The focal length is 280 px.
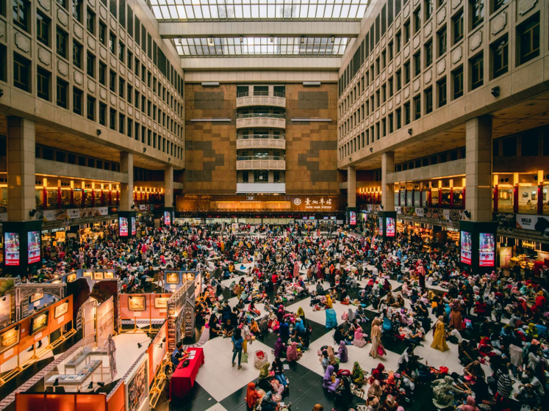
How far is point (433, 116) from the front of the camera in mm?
19562

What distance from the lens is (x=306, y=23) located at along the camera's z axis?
1417 inches

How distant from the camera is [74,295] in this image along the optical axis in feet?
38.6

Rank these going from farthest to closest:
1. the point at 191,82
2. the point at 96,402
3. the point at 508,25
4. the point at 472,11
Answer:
the point at 191,82
the point at 472,11
the point at 508,25
the point at 96,402

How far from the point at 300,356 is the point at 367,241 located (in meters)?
19.5

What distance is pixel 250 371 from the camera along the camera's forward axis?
29.4ft

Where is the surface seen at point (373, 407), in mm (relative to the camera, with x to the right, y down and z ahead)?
(2371, 4854, 6711)

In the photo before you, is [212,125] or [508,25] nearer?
[508,25]

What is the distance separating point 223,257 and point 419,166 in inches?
1016

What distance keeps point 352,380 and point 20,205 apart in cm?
1913

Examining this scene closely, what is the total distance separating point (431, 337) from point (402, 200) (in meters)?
20.0

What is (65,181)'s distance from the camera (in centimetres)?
2682

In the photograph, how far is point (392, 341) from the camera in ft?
35.2

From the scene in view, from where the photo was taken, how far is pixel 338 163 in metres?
44.5

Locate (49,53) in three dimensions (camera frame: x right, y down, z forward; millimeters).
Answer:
(-14278, -9673, 17259)

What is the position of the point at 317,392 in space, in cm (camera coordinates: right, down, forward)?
(122, 538, 801)

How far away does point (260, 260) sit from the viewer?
21.1 meters

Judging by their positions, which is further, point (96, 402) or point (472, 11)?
point (472, 11)

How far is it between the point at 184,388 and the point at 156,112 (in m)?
33.6

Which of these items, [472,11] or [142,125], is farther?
[142,125]

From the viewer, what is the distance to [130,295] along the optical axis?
11.6 meters

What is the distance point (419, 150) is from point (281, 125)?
2204 cm

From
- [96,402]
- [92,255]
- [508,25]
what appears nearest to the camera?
[96,402]
